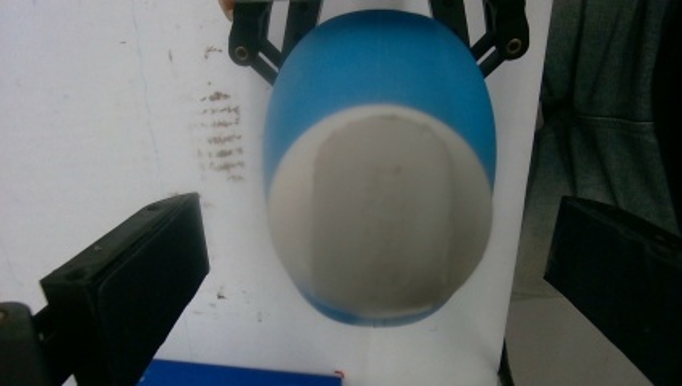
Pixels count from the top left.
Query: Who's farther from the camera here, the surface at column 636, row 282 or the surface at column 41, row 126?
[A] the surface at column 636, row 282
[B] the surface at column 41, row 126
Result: B
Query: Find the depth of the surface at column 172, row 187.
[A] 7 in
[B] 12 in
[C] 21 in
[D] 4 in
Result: B
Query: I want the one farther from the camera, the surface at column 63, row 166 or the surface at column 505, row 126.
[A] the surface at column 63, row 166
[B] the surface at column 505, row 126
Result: A
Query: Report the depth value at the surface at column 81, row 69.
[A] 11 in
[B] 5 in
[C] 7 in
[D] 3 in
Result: A
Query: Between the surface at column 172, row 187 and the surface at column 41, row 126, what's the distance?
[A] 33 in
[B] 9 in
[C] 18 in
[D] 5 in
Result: D
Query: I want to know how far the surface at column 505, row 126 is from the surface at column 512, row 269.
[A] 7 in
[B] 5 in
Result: B
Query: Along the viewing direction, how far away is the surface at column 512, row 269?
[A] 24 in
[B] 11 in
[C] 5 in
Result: B
